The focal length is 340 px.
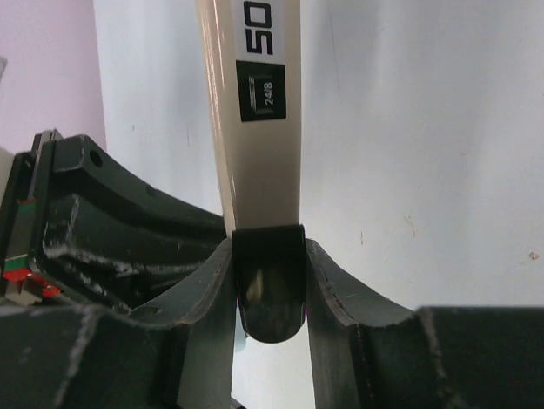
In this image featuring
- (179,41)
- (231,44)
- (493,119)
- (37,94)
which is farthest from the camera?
(37,94)

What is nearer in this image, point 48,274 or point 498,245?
point 48,274

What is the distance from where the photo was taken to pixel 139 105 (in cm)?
46.1

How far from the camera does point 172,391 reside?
6.3 centimetres

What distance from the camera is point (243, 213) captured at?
119mm

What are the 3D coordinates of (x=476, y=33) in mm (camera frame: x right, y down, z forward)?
(111, -92, 182)

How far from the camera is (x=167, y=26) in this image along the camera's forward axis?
1.276 ft

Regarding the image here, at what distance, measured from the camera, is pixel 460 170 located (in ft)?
0.646

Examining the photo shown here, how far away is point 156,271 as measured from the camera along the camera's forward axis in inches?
6.09

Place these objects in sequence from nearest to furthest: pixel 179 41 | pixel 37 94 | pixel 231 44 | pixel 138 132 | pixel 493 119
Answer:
pixel 231 44 → pixel 493 119 → pixel 179 41 → pixel 138 132 → pixel 37 94

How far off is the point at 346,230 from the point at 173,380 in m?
0.211

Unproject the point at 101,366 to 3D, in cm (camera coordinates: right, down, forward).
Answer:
(-2.1, 1.9, 4.0)

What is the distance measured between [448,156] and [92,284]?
0.199 metres

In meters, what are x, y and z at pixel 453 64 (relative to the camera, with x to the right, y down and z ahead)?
(0.104, -0.080, 0.192)

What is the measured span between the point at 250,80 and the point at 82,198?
88 millimetres

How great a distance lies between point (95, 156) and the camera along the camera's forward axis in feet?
0.483

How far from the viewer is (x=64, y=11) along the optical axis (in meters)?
0.531

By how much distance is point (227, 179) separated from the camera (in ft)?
0.368

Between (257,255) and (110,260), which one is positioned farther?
(110,260)

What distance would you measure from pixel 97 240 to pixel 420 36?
208mm

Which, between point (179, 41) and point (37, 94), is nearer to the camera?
point (179, 41)

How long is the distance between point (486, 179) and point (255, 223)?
144mm

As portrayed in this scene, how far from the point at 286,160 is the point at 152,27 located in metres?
0.386
